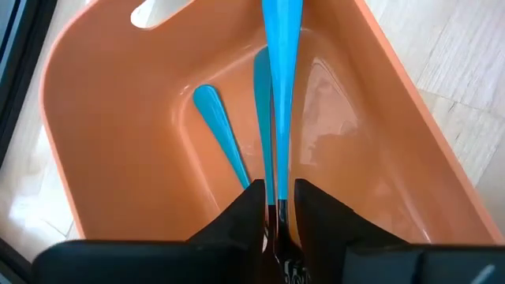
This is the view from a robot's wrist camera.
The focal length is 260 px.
- Does the TCP fall short of the blue-handled utensil at [282, 79] after 56 millimetres along its heading? (Y/N)
- N
- Give the lateral move that would center the gripper on the orange tray at [119, 118]. Tell me briefly.
- From here, 85 millimetres left.
- Is the gripper going to be short of the orange tray at [119, 118] even after moving 80 millimetres in the direction it points? (Y/N)
- N
- left/right + up/down from the tool axis to the blue-handled utensil at [282, 79]
Tell me briefly.
- 3 millimetres right and 43 millimetres up, roughly.
- In image space from the wrist cam, does the gripper go up or down toward the orange tray at [119, 118]? Tell me briefly.
- In the picture, up.
